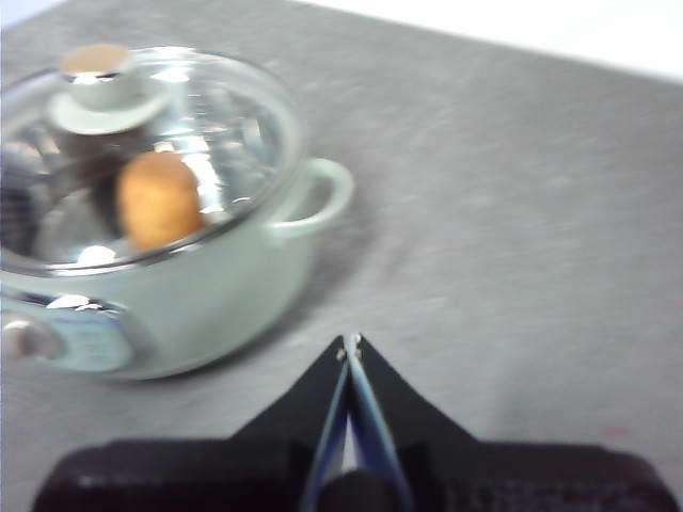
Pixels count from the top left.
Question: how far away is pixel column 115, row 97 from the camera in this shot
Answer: Looks like 0.288m.

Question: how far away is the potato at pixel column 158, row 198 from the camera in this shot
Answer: Looks like 0.331m.

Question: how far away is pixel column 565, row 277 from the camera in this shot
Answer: Looks like 0.417m.

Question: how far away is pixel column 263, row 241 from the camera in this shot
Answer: Looks like 0.298m.

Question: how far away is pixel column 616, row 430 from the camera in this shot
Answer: Looks like 0.331m.

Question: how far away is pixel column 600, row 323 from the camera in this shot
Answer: Looks like 0.386m.

